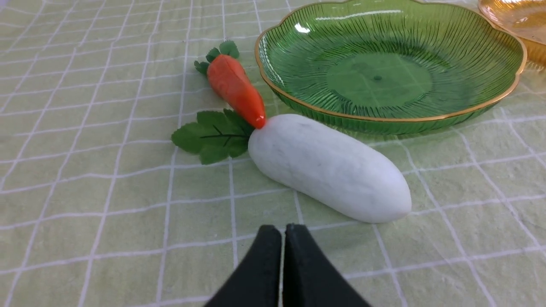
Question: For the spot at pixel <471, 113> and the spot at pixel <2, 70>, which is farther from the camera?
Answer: spot at pixel <2, 70>

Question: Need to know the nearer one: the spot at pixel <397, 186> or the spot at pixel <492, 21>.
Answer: spot at pixel <397, 186>

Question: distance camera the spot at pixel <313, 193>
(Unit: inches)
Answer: 10.5

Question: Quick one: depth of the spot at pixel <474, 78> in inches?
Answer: 14.9

